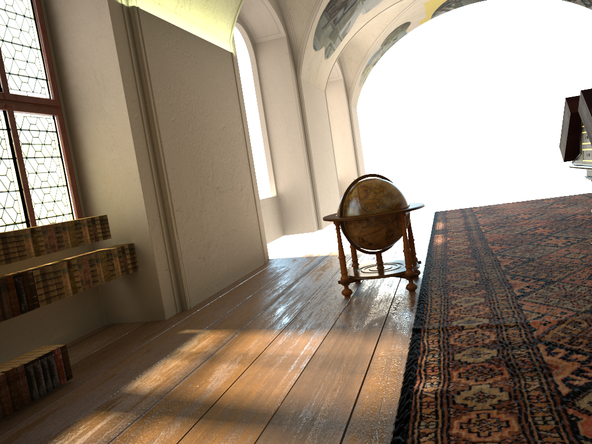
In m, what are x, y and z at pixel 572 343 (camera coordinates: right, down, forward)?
(2.04, 0.82, 3.78)

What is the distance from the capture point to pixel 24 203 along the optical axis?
5707 millimetres

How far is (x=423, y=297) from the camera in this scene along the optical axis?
5.64 meters

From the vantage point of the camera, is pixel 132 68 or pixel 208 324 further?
pixel 132 68

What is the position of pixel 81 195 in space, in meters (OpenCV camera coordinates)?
(-2.77, -0.47, 6.62)

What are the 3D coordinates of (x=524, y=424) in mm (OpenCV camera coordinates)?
(1241, 1044, 2783)

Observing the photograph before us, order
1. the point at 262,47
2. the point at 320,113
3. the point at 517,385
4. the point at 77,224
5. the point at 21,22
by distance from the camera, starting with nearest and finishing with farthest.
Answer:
the point at 517,385 < the point at 77,224 < the point at 21,22 < the point at 262,47 < the point at 320,113

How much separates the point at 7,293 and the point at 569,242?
7.12m

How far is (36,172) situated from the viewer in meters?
5.93

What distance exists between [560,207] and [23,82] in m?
10.5

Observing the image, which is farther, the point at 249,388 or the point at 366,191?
the point at 366,191

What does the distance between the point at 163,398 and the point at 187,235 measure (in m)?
3.42

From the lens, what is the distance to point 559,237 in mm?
7897

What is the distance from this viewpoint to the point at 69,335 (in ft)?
20.2

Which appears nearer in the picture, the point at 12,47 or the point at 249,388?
the point at 249,388

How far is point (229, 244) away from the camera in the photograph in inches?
331

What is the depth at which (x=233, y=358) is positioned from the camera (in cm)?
467

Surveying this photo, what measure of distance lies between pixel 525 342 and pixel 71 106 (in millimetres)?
5781

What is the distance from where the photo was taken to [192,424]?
345 centimetres

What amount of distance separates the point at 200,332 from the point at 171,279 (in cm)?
129

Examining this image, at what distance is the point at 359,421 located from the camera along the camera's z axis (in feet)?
10.3

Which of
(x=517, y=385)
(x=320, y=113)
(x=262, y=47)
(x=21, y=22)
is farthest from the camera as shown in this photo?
(x=320, y=113)

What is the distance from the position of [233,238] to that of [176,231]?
1.81 metres
